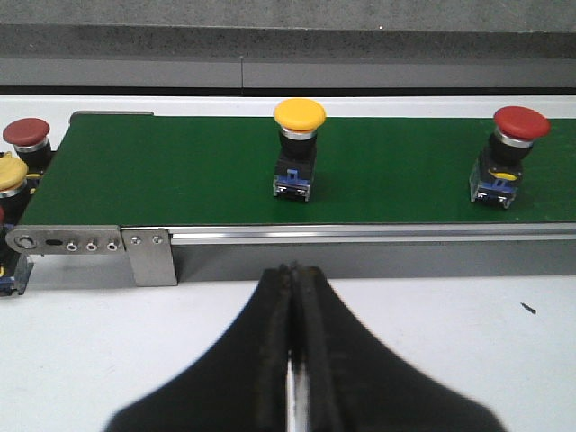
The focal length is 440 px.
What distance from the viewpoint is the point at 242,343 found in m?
0.079

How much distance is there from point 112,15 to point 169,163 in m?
0.268

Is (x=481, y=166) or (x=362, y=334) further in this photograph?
(x=481, y=166)

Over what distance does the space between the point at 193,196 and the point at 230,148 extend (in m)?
0.072

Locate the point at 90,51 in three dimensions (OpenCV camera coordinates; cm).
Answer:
(-24.5, -17.8, 55.0)

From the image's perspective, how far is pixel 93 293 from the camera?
36.5cm

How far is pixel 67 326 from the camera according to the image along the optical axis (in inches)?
13.48

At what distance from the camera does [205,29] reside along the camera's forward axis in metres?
0.538

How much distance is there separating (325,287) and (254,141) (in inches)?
12.74

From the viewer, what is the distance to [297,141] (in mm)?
323

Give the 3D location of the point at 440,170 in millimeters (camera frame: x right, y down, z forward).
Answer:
(135, -23, 395)

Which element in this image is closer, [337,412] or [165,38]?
[337,412]

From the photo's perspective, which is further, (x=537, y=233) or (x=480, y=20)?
(x=480, y=20)

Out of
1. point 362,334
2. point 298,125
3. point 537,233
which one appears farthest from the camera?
point 537,233

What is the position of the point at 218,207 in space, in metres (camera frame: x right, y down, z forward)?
(-0.056, 0.009, 0.348)

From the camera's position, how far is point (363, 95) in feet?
2.060

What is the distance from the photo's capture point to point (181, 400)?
0.061 meters

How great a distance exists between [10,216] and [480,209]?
385mm

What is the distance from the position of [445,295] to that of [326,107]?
308 mm

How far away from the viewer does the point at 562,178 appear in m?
0.393

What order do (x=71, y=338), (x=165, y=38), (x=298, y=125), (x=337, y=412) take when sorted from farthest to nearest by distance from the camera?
(x=165, y=38), (x=71, y=338), (x=298, y=125), (x=337, y=412)

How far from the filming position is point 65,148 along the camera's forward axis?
1.294ft

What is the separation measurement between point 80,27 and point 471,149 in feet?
1.503
